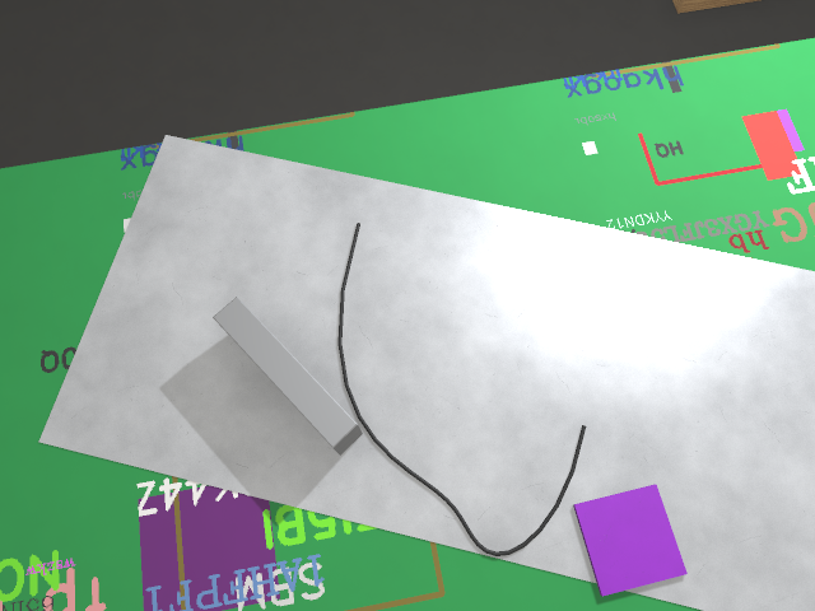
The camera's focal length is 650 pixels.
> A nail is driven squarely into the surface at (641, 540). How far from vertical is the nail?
about 0 degrees
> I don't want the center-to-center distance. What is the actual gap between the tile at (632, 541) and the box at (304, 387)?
about 0.16m
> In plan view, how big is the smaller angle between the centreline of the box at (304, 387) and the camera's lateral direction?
about 46 degrees
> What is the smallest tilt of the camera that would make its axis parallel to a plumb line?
about 19 degrees
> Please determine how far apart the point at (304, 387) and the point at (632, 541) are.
about 0.25m
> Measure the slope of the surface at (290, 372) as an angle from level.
about 0 degrees
